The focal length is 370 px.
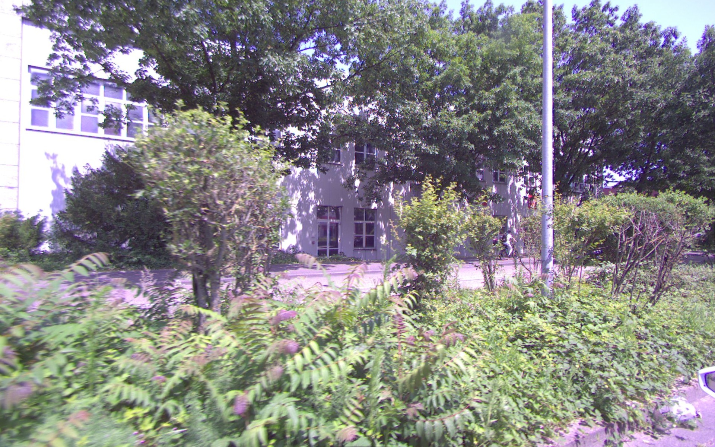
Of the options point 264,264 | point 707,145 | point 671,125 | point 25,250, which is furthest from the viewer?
point 707,145

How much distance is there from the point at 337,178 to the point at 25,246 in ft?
56.9

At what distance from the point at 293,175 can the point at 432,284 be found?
2168cm

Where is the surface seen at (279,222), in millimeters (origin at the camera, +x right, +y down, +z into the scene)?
(-789, -32, 3583)

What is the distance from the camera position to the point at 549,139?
18.9 feet

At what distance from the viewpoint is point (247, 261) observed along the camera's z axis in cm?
351

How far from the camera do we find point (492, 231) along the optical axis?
250 inches

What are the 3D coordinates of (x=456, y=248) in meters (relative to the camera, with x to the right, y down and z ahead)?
(1.16, 0.26, 4.42)

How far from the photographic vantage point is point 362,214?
91.4ft

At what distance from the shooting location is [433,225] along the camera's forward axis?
3972mm

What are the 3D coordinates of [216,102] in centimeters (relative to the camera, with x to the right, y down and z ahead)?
(-105, -86, 267)

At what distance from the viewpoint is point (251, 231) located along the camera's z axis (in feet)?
11.5

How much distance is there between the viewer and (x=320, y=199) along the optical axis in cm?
2596

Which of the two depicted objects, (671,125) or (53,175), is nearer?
(671,125)

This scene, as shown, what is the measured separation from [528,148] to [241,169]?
67.9 feet

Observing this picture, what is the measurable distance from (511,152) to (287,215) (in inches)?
618

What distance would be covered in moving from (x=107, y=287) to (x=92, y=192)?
16.0 feet

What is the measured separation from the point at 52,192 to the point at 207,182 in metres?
21.3

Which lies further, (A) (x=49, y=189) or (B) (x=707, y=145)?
(B) (x=707, y=145)

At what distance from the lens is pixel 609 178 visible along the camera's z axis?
35.8 meters

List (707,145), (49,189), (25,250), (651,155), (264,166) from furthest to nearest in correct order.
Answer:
(651,155), (707,145), (49,189), (25,250), (264,166)

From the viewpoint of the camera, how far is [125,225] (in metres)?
13.5

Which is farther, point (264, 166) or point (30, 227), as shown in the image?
point (30, 227)
